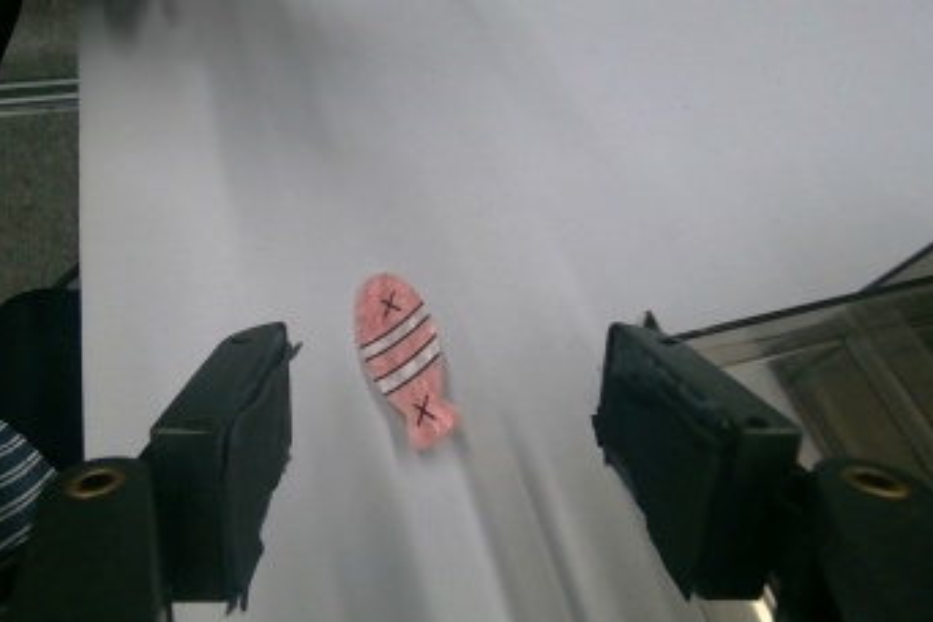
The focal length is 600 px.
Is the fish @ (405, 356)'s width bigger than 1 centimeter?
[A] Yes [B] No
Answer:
[A] Yes
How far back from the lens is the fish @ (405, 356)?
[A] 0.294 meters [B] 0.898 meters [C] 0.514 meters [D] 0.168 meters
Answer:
[D] 0.168 meters
